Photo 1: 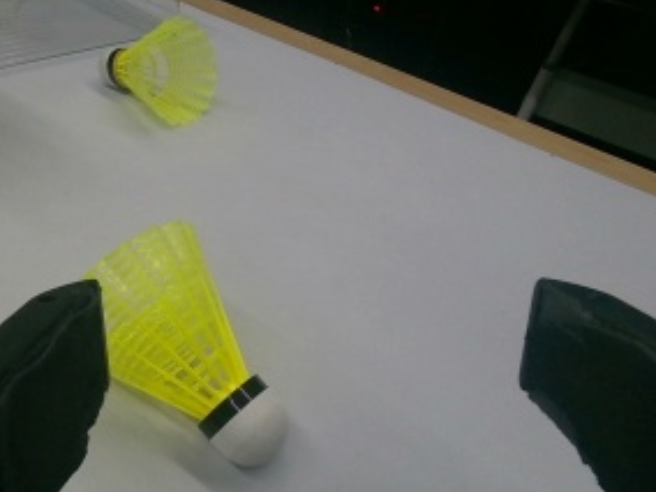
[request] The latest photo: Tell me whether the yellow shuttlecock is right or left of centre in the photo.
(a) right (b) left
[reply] b
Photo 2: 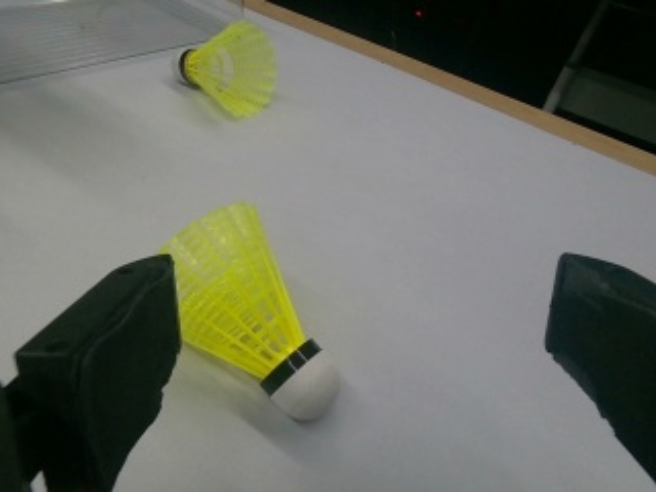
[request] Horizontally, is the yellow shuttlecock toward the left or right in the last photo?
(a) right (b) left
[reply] b
